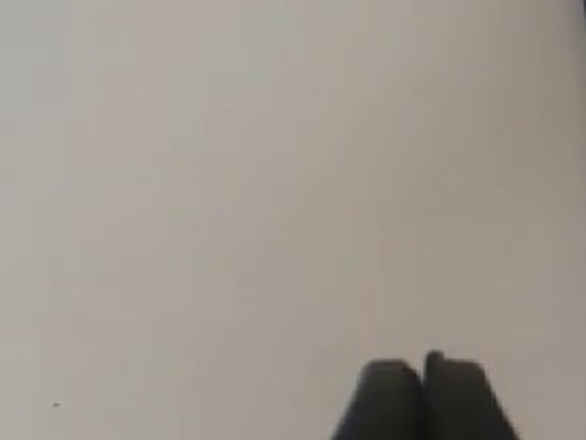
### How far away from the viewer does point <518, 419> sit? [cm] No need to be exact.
30

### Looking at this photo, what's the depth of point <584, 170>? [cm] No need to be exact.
32

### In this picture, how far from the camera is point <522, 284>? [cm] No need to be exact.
31

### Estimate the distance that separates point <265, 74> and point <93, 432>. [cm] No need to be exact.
12

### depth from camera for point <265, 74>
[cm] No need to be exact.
33

